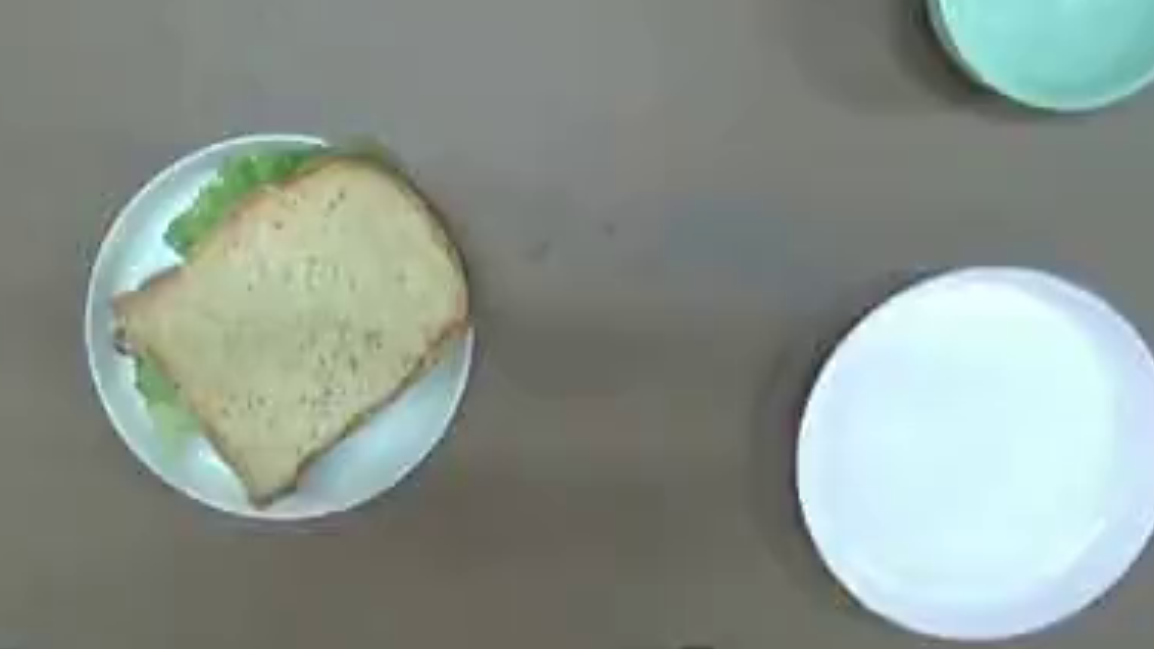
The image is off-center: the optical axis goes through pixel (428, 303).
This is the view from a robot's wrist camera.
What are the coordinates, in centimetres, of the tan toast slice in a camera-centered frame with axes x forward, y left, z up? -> (51.5, 4.7, 0.2)
